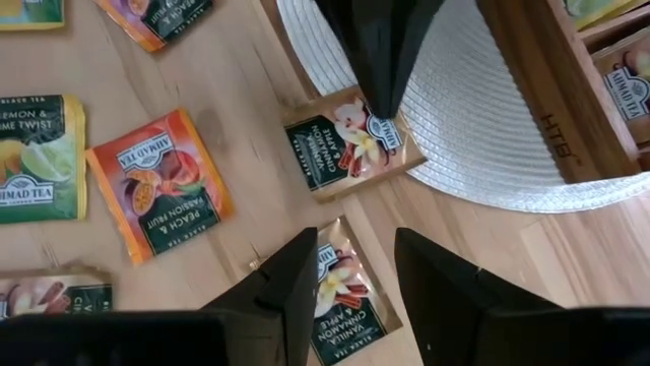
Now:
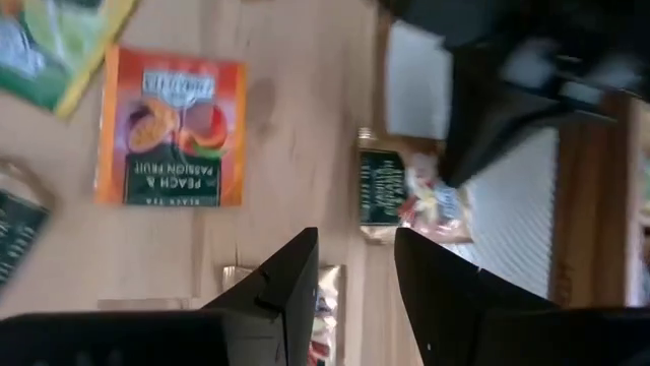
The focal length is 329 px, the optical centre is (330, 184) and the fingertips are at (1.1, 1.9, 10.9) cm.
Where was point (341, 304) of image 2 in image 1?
[357, 249]
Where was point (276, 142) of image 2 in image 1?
[239, 152]
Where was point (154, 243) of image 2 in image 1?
[191, 271]
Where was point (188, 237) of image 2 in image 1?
[212, 254]
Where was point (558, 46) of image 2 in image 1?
out of view
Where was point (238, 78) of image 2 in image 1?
[184, 120]
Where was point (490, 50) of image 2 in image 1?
out of view
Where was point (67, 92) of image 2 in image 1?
[78, 198]
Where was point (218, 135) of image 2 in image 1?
[192, 170]
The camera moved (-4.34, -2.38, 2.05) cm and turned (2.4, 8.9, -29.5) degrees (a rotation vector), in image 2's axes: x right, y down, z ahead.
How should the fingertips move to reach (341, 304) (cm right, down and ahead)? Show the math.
Match in image 1: (357, 249)
Lens distortion: small
With the camera's turn undone = (357, 249) rotated by (-2.4, -8.9, 29.5) degrees = (268, 255)
Disparity in x = 268 - 341 = -73 px
Pixels from centre = 268 - 330 = -62 px
Depth = (focal length * move right - pixels from centre * move ahead) / disparity = (329 * (-4.34) - (-62) * 2.05) / (-73) = (-1427.86 - (-127.1)) / (-73) = -1300.76 / (-73) = 17.8 cm
Right of the camera = (x - centre x) * depth / focal length = (341 - 330) * 17.8 / 329 = 0.6 cm
Down from the camera = (y - centre y) * depth / focal length = (304 - 184) * 17.8 / 329 = 6.5 cm
From the fingertips = (right, down, depth) - fingertips = (0.6, 6.5, 17.8) - (1.1, 1.9, 10.9) = (-0.5, 4.6, 6.9) cm
Between the fingers? no
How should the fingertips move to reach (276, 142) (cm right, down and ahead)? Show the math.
Match in image 1: (239, 152)
Lens distortion: small
With the camera's turn undone = (239, 152) rotated by (-2.4, -8.9, 29.5) degrees = (210, 108)
Disparity in x = 210 - 276 = -66 px
Pixels from centre = 210 - 330 = -120 px
Depth = (focal length * move right - pixels from centre * move ahead) / disparity = (329 * (-4.34) - (-120) * 2.05) / (-66) = (-1427.86 - (-246)) / (-66) = -1181.86 / (-66) = 17.9 cm
Right of the camera = (x - centre x) * depth / focal length = (276 - 330) * 17.9 / 329 = -2.9 cm
Down from the camera = (y - centre y) * depth / focal length = (142 - 184) * 17.9 / 329 = -2.3 cm
From the fingertips = (right, down, depth) - fingertips = (-2.9, -2.3, 17.9) - (1.1, 1.9, 10.9) = (-4.0, -4.2, 7.0) cm
Between the fingers? no
